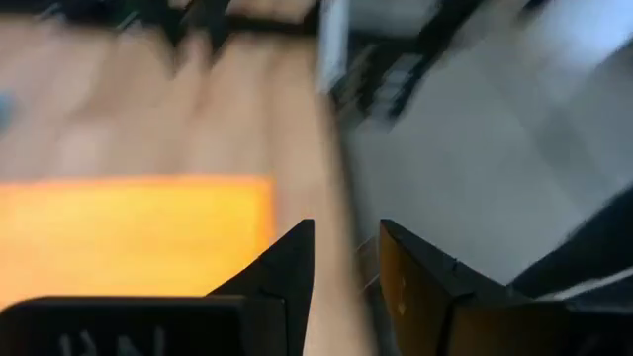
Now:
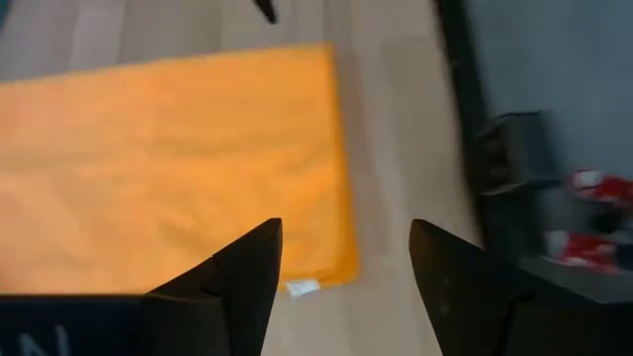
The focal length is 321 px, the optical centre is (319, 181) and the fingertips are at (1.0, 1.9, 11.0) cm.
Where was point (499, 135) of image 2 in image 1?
[369, 249]
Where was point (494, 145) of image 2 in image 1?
[363, 254]
